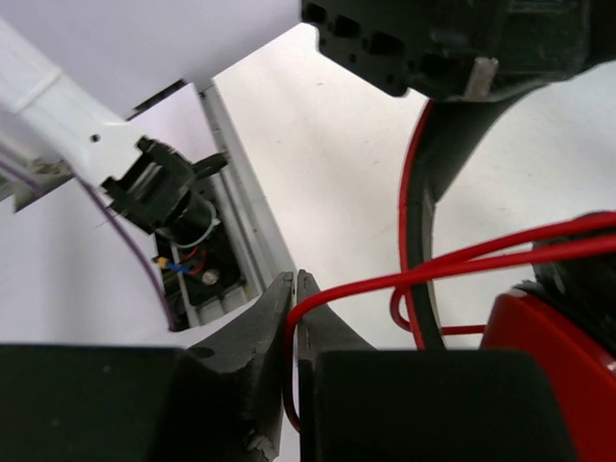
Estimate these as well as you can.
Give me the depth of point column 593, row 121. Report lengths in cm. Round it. 37cm
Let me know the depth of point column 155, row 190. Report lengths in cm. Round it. 37cm
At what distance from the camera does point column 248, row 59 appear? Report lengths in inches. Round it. 25in
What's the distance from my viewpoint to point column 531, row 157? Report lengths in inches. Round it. 15in
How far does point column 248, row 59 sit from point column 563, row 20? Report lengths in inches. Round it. 22in
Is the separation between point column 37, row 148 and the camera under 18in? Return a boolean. false
